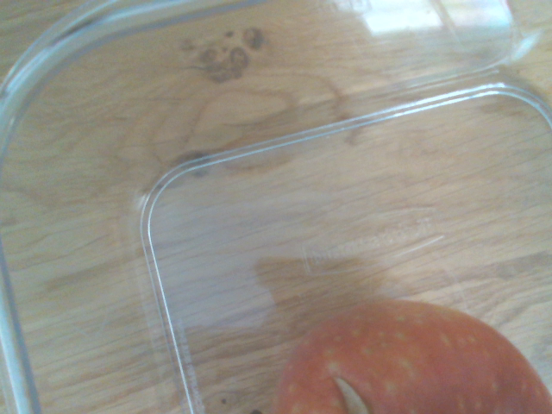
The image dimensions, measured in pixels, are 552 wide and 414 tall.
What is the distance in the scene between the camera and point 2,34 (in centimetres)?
22.0
